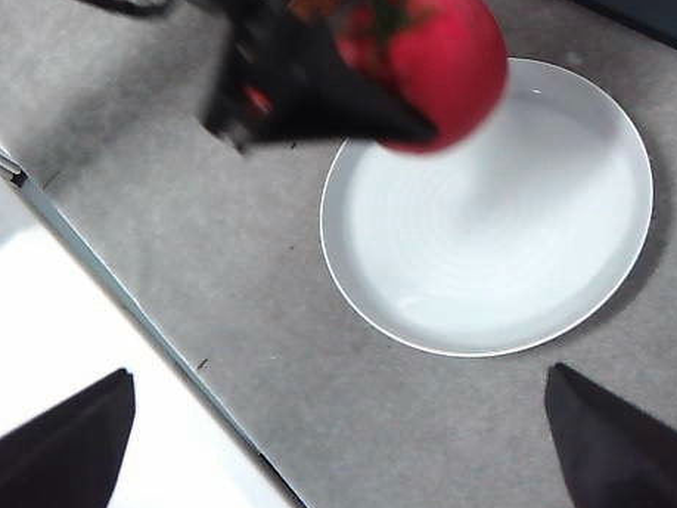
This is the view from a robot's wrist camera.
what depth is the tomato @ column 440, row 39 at It's about 26.6 centimetres away.
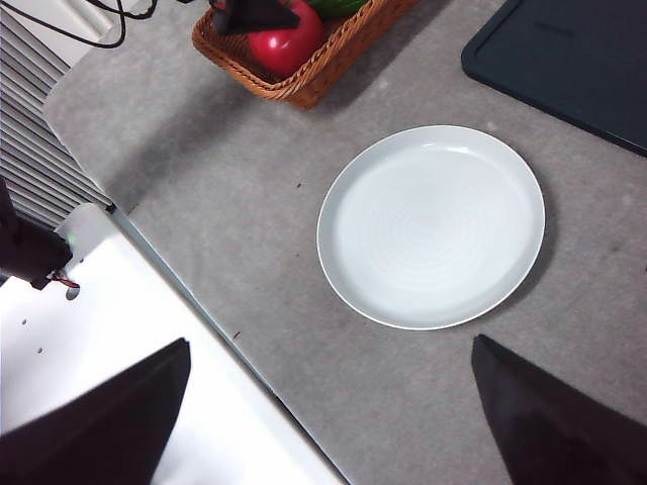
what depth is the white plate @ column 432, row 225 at It's about 38.9 centimetres away.
